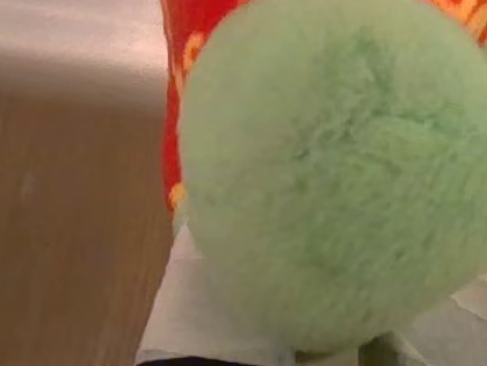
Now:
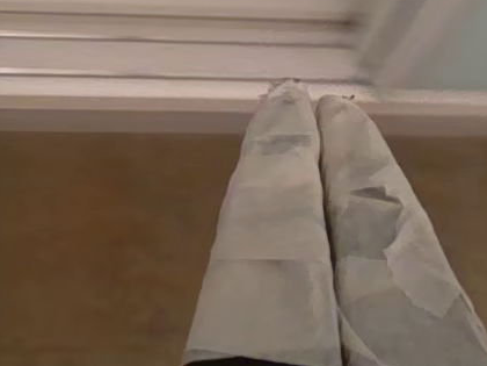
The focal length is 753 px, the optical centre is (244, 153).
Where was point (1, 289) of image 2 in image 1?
[118, 256]
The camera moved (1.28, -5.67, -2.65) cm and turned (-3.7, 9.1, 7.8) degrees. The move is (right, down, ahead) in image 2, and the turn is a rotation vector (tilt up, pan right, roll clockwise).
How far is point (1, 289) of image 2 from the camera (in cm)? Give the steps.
In image 1: (118, 256)
Lens distortion: small
Corrected for the turn = (118, 256) rotated by (3.7, -9.1, -7.8) degrees = (5, 235)
Parallax in y = 235 - 289 = -54 px
Pixels from centre = 235 - 153 = 82 px
Depth = (focal length * move down - pixels from centre * move ahead) / parallax = (753 * (-5.67) - 82 * (-2.65)) / (-54) = (-4269.51 - (-217.3)) / (-54) = -4052.21 / (-54) = 75.0 cm
